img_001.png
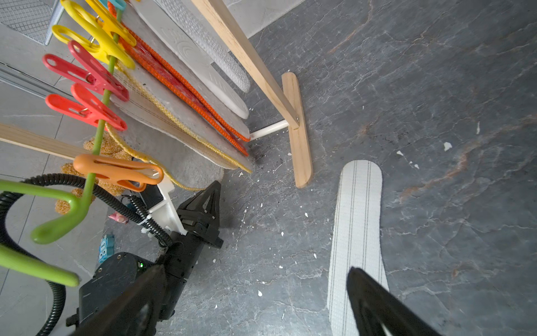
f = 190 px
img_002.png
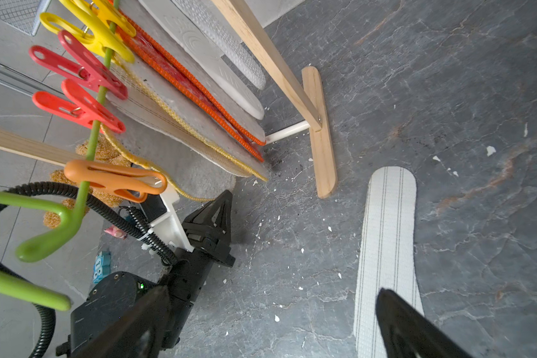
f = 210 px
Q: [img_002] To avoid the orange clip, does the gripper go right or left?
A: right
